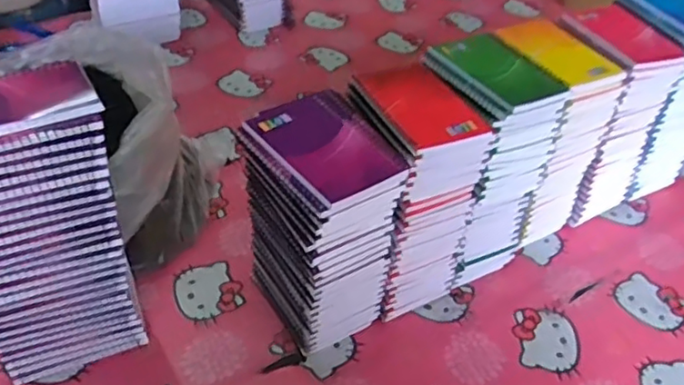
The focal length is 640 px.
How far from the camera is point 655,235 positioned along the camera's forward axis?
2.806 feet

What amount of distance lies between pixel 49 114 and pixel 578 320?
1.940 feet

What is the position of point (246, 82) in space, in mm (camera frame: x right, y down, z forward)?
(-162, -187, 1087)

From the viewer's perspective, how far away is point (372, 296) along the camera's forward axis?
2.208ft

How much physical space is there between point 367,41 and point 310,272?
2.399 feet

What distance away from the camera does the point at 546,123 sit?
65.2cm

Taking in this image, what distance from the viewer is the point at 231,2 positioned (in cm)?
120.3

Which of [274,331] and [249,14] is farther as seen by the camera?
[249,14]

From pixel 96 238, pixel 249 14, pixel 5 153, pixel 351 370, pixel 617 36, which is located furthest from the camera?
pixel 249 14

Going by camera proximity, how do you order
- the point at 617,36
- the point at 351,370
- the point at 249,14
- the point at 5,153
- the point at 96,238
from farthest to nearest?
the point at 249,14 → the point at 617,36 → the point at 351,370 → the point at 96,238 → the point at 5,153

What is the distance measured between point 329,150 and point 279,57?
670mm

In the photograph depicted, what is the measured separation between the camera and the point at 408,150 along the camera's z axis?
0.563 metres

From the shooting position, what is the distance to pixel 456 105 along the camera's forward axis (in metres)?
0.608

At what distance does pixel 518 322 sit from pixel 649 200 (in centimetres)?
32.4

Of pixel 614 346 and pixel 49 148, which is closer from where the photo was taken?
pixel 49 148

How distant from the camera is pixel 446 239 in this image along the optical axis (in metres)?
0.687

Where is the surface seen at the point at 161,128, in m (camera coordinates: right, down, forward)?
(-0.208, -0.074, 0.740)

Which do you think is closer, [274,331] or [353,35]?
[274,331]

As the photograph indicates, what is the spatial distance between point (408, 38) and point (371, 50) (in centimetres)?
9.8

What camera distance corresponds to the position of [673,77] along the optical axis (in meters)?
0.744

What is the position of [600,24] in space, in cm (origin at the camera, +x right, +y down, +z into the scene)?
(31.4, -20.5, 78.0)

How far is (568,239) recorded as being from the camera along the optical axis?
0.854 meters

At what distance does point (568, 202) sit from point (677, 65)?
20.4 cm
